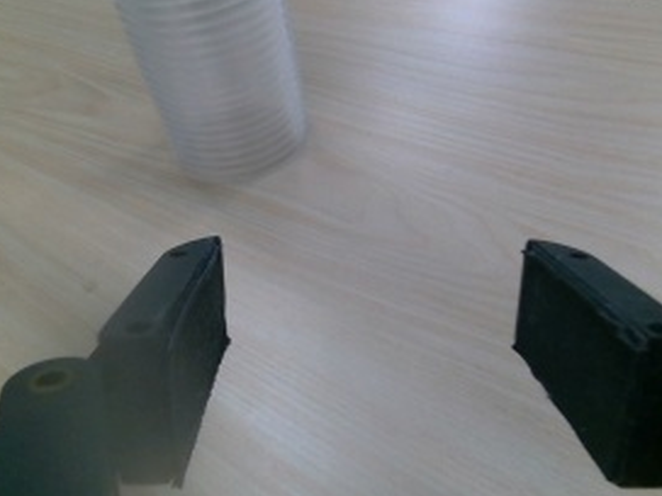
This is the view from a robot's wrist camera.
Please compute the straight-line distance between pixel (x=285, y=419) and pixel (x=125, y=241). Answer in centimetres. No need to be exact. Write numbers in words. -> Twelve centimetres.
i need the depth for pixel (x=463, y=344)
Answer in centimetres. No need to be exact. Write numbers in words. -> Eighteen centimetres.
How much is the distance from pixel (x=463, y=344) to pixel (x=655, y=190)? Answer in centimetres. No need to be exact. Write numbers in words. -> Eleven centimetres.
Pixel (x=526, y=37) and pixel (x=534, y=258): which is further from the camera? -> Pixel (x=526, y=37).
